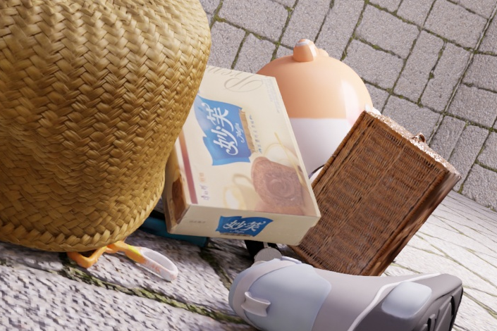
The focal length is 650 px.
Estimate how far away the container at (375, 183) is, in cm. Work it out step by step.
Edges: (421, 133), (323, 269)
True size ~ 19.9 cm
Apparent size = sqrt((421 - 323)**2 + (269 - 133)**2) = 168 px
Depth = focal length * true size / apparent size = 650 * 19.9 / 168 = 77.0 cm
